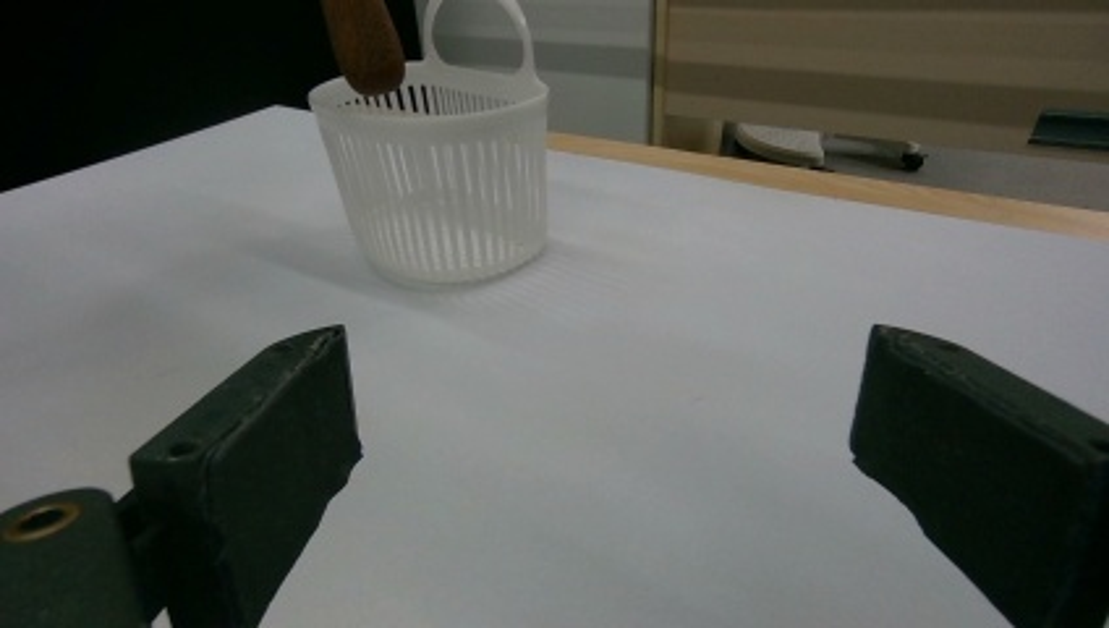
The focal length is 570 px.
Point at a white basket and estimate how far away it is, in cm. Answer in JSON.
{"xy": [438, 145], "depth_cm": 26.7}
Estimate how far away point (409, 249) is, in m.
0.307
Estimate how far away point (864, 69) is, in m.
1.203
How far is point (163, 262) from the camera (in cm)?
36.4
